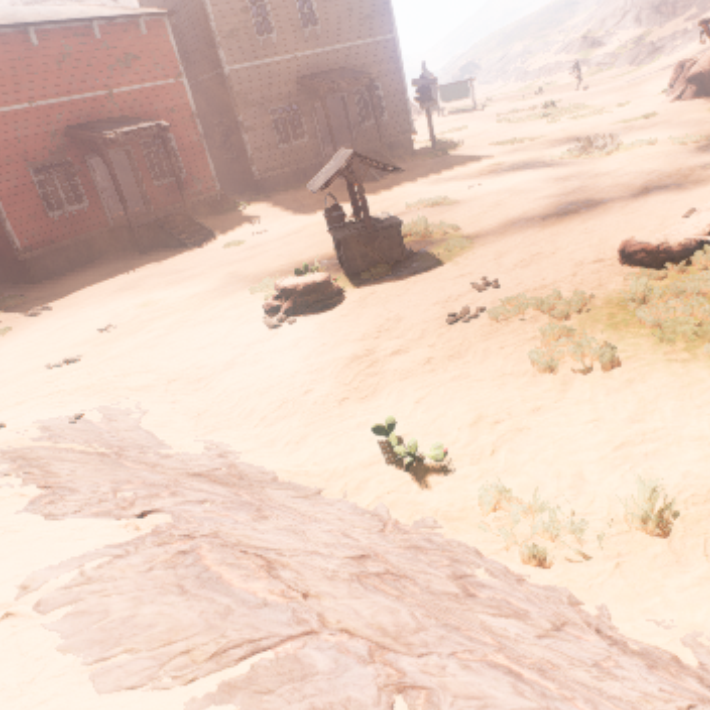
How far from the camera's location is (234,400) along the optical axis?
8.92 m

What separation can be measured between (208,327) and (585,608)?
985 cm

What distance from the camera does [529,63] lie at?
6658cm

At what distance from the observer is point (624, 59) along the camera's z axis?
169ft

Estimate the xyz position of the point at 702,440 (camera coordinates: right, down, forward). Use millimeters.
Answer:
(3127, 774, 5616)

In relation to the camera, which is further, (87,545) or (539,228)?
(539,228)

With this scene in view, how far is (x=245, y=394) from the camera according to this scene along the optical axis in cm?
902

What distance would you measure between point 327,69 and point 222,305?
17.3 metres

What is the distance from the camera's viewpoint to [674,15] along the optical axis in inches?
2142

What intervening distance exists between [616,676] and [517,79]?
70425mm

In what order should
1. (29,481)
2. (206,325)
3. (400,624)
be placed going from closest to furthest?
1. (400,624)
2. (29,481)
3. (206,325)

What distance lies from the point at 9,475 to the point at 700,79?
104 feet

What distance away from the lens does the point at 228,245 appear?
19003mm

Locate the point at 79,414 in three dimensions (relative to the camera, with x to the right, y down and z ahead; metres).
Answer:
(-3.20, 0.71, 7.67)

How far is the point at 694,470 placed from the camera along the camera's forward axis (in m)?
5.24

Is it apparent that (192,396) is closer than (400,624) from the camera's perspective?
No

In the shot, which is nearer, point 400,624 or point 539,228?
point 400,624

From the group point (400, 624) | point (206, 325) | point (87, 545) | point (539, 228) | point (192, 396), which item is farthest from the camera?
point (539, 228)

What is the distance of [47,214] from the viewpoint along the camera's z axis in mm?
20928

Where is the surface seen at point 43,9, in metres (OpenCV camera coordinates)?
(-9.96, -11.08, 21.76)

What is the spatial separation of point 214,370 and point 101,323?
571cm

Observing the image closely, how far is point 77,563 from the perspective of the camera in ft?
7.13

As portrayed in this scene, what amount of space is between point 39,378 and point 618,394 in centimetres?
966
